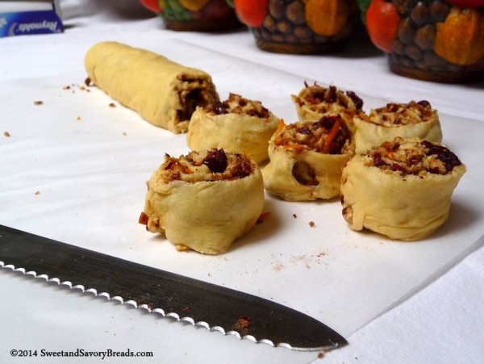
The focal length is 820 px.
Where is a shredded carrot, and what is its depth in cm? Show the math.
Location: (331, 136)
Edge pixels: (324, 152), (339, 120)
Span in the image = sqrt((339 - 324)^2 + (152 - 120)^2) = 35 px
Real span ≈ 2.0 cm
Distance from the camera = focal length * real span / span in the image = 820 * 2.0 / 35 = 46.9 cm
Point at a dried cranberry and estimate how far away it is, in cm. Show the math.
Location: (442, 155)
Edge pixels: (422, 141), (460, 165)
Span in the image = sqrt((460 - 422)^2 + (165 - 141)^2) = 45 px
Real span ≈ 2.4 cm
Distance from the camera = focal length * real span / span in the image = 820 * 2.4 / 45 = 43.7 cm
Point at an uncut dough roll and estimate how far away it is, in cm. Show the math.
Location: (150, 83)
Edge pixels: (85, 56), (206, 104)
Span in the image = sqrt((206 - 85)^2 + (104 - 56)^2) = 130 px
Real span ≈ 9.6 cm
Distance from the camera = focal length * real span / span in the image = 820 * 9.6 / 130 = 60.6 cm
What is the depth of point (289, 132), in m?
0.48
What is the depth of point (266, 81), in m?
0.66
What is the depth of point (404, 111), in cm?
50.7
